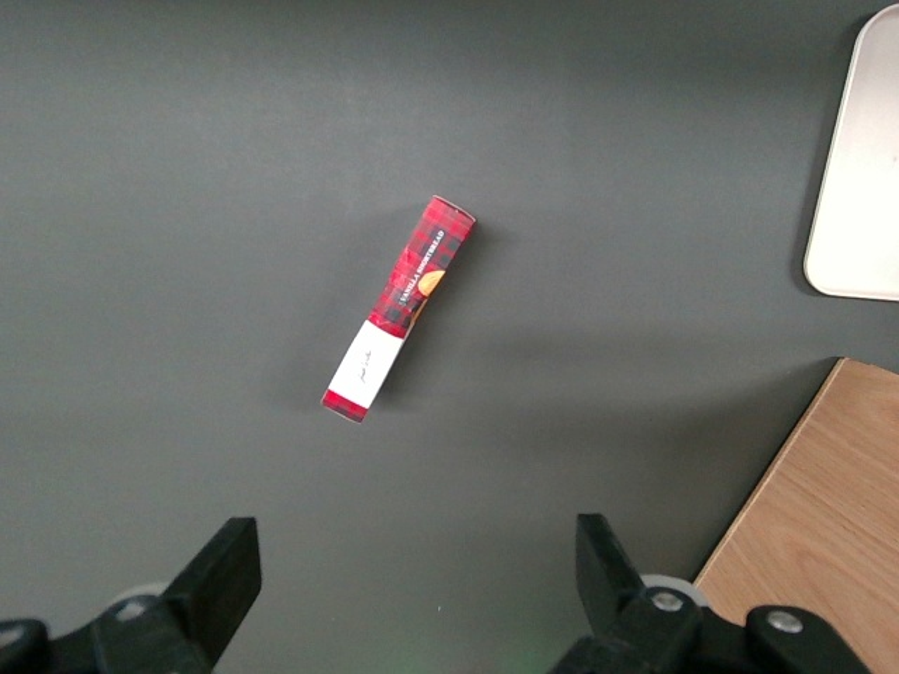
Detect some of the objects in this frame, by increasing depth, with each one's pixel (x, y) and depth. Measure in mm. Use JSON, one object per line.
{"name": "red plaid box", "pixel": [443, 228], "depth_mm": 458}
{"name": "wooden board", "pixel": [819, 532], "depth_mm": 514}
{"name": "white tray", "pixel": [853, 249], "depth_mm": 548}

